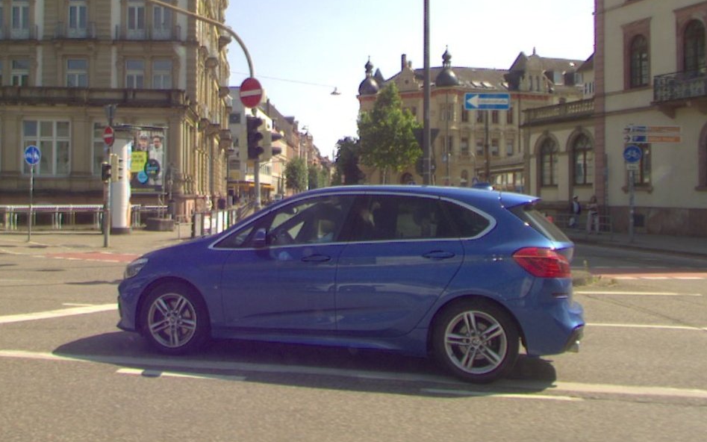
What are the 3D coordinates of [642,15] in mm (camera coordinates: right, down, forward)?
(12302, -8589, 33079)

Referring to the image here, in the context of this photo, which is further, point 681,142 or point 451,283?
point 681,142

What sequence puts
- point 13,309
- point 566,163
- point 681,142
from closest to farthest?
point 13,309
point 681,142
point 566,163

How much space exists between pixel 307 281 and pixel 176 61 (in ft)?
134

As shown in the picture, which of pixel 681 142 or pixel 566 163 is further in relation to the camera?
pixel 566 163

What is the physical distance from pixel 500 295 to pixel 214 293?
241cm

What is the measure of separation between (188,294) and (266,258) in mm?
826

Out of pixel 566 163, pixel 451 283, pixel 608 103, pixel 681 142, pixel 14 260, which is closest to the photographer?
pixel 451 283

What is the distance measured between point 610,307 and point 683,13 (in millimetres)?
24010

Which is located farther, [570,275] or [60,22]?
[60,22]

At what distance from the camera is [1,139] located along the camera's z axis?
123ft

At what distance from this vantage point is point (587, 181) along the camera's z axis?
124ft

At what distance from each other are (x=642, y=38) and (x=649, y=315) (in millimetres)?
26122

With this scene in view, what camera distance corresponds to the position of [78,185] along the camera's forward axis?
1494 inches

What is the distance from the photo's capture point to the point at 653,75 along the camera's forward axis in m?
32.6

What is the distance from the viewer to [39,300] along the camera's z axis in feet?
32.9

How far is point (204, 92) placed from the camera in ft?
163

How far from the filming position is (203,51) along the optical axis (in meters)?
46.4

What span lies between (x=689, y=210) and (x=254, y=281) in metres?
28.3

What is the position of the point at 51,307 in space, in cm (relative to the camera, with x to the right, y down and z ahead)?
(-401, 112, 939)

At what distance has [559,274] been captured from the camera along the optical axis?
5.99m

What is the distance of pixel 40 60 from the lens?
143 ft

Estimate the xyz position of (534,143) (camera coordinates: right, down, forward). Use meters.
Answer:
(9.53, -4.03, 40.74)
